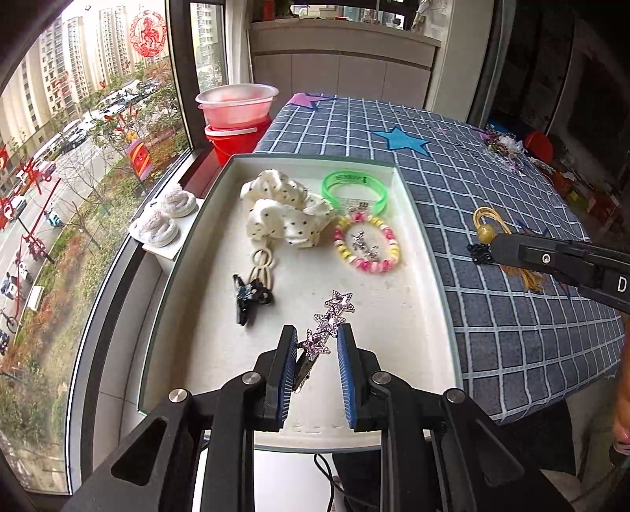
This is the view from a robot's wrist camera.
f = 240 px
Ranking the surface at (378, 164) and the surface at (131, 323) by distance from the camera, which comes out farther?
the surface at (131, 323)

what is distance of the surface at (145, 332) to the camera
about 722 mm

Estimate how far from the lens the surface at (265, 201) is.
about 188 mm

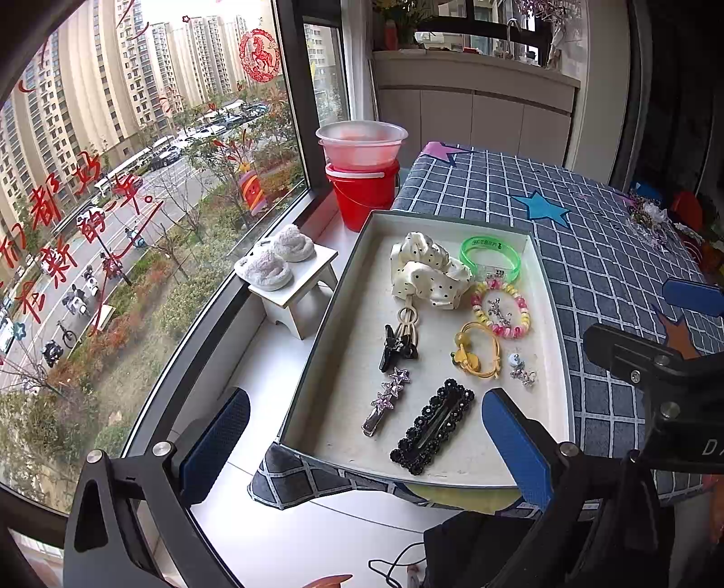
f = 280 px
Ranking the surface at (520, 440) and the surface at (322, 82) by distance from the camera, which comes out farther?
the surface at (322, 82)

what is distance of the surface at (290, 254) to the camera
about 893 mm

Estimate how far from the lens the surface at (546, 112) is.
about 995 mm

